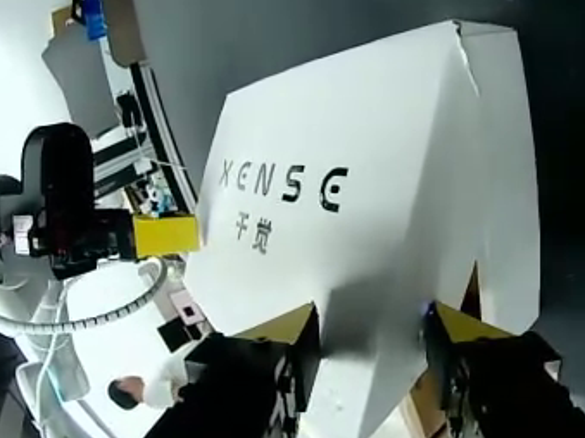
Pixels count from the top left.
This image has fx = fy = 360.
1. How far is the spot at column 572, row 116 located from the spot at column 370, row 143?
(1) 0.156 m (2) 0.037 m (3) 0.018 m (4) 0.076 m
(4) 0.076 m
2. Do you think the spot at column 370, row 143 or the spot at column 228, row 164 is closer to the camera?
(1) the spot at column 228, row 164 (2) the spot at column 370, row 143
(2) the spot at column 370, row 143
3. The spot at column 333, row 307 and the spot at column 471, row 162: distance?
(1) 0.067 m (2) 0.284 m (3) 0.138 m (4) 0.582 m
(1) 0.067 m
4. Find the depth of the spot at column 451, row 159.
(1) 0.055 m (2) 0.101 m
(2) 0.101 m
